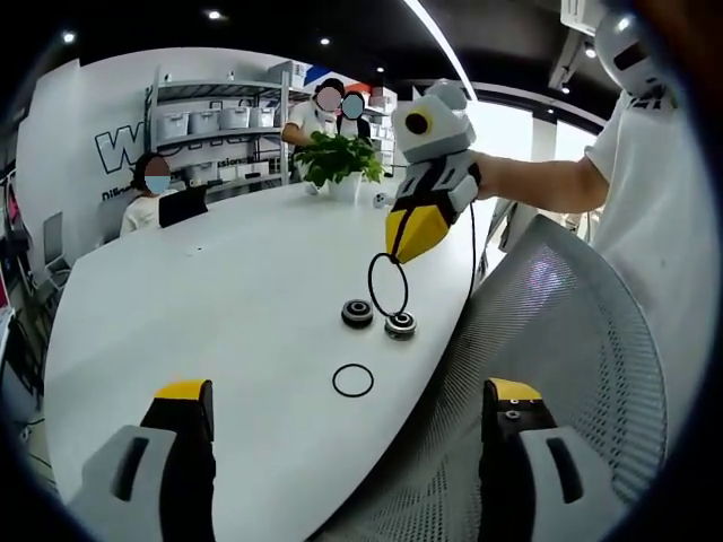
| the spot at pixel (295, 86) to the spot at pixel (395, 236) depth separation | 1.993 m |
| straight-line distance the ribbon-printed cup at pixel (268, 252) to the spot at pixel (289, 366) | no ribbon-printed cup in this image |
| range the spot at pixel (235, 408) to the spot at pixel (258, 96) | 3.330 m |
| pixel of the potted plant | (340, 159) |
